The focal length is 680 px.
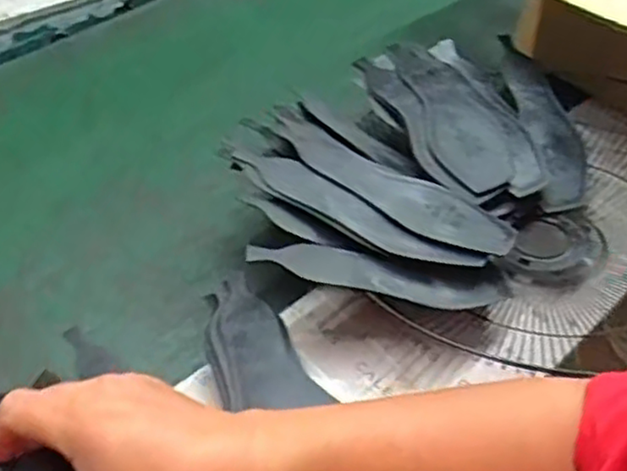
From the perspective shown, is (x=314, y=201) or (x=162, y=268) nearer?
(x=314, y=201)

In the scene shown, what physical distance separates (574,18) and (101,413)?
0.603m

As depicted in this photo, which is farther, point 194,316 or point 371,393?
point 194,316

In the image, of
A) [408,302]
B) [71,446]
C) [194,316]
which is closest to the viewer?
[71,446]

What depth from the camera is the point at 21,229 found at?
698 mm

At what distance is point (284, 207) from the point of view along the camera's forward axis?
588mm

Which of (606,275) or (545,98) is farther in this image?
(545,98)

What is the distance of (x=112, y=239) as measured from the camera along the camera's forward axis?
69.2 centimetres

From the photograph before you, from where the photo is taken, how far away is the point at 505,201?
663mm

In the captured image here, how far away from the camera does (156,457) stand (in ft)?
1.049

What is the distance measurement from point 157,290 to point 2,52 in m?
0.483

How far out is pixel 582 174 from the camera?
74.0cm

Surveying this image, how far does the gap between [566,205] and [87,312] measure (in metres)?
0.486

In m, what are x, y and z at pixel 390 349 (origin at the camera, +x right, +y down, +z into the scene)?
(0.067, 0.099, 0.591)

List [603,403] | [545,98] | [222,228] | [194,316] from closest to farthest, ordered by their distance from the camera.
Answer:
1. [603,403]
2. [194,316]
3. [222,228]
4. [545,98]

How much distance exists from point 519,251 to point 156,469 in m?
0.443

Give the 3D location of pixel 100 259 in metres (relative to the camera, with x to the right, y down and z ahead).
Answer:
(-0.213, 0.024, 0.674)

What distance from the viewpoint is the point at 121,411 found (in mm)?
329

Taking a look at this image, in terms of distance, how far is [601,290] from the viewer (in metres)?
0.647

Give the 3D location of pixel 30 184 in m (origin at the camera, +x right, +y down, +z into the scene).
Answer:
(-0.308, -0.056, 0.734)

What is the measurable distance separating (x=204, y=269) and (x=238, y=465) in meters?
0.351

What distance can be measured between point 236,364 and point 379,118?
343 millimetres

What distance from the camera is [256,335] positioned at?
0.527 meters
